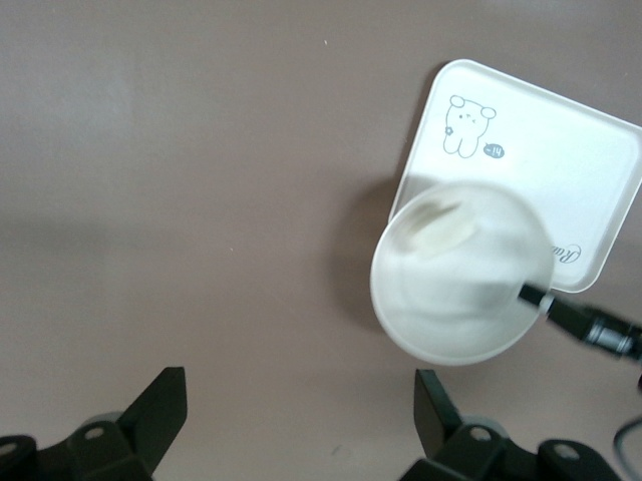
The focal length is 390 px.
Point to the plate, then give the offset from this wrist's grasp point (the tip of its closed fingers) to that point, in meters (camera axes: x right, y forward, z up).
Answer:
(471,311), offset (0.188, 0.303, -0.018)

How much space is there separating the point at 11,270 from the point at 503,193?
21.24 inches

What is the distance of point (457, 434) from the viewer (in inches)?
4.20

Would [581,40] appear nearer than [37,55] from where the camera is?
No

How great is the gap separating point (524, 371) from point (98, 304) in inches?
22.01

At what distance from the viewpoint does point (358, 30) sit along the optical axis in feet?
1.33

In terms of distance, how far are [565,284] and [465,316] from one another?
0.16 meters

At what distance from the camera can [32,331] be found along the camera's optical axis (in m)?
0.43

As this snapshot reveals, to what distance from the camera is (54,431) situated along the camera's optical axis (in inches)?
18.11

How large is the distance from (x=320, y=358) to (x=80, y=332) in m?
0.28

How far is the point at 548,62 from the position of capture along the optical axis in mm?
444

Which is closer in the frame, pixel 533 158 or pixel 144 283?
pixel 144 283

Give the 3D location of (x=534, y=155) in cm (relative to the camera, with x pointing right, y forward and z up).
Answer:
(25.3, 46.4, 10.7)

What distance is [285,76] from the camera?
1.330 ft

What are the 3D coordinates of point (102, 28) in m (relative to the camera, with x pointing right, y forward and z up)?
(-0.212, 0.370, 0.208)

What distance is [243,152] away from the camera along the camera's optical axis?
41.7cm

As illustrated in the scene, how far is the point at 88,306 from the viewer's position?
431 millimetres

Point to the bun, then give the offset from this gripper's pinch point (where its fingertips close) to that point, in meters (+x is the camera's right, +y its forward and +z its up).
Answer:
[445,227], offset (0.150, 0.282, 0.082)
